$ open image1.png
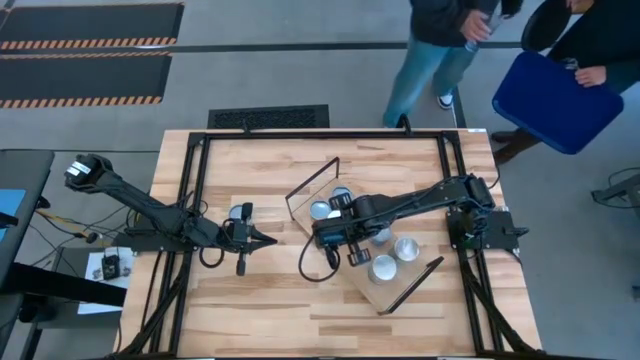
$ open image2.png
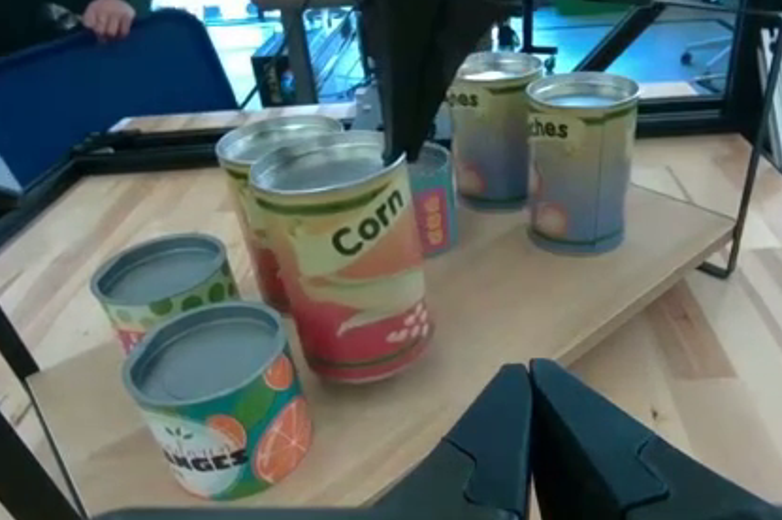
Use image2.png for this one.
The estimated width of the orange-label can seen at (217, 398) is 6.0 centimeters.
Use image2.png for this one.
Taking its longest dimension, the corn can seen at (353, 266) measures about 12.1 centimeters.
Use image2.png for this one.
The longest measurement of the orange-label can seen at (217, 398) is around 8.6 centimeters.
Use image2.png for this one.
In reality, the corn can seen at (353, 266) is 6.8 centimeters wide.
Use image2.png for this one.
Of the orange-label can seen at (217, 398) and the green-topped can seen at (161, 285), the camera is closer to the orange-label can.
